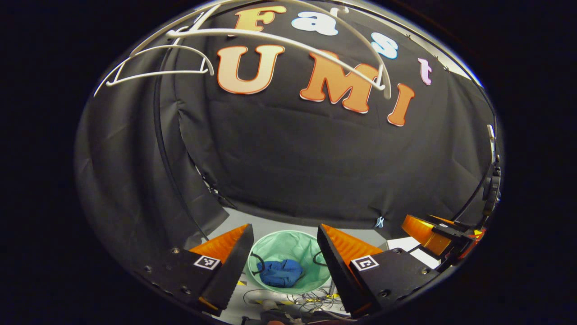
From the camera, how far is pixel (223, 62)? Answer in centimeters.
45.1 cm
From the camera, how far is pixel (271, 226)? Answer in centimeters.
107.8 cm
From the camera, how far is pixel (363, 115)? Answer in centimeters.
62.2 cm
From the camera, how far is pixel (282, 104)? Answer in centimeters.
62.1 cm
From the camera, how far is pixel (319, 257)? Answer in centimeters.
53.1 cm
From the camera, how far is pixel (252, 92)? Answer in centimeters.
56.9 cm
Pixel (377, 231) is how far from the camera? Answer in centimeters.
104.3 cm
